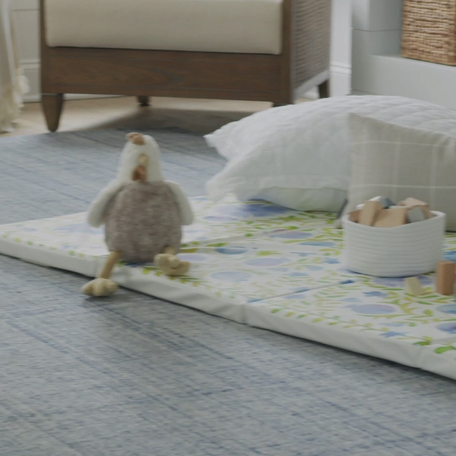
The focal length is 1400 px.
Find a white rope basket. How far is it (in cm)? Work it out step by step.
Position in the image: (394, 247)
Endpoints: (343, 252), (442, 243)
Size in pixels = sqrt((442 - 343)^2 + (252 - 243)^2) = 99 px
True size ≈ 18.6 cm
Distance = focal length * true size / size in pixels = 1400 * 18.6 / 99 = 263.0 cm
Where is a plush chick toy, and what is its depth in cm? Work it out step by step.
Position in the image: (139, 215)
Endpoints: (113, 291), (149, 136)
Size in pixels = sqrt((149 - 113)^2 + (291 - 136)^2) = 159 px
True size ≈ 30.7 cm
Distance = focal length * true size / size in pixels = 1400 * 30.7 / 159 = 270.3 cm
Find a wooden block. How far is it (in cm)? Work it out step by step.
Position in the image: (391, 218)
Endpoints: (374, 222), (406, 214)
Size in pixels = sqrt((406 - 374)^2 + (222 - 214)^2) = 33 px
True size ≈ 6.3 cm
Distance = focal length * true size / size in pixels = 1400 * 6.3 / 33 = 267.3 cm
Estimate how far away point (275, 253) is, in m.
2.814
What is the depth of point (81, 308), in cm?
259.4
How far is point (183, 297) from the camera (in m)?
2.595
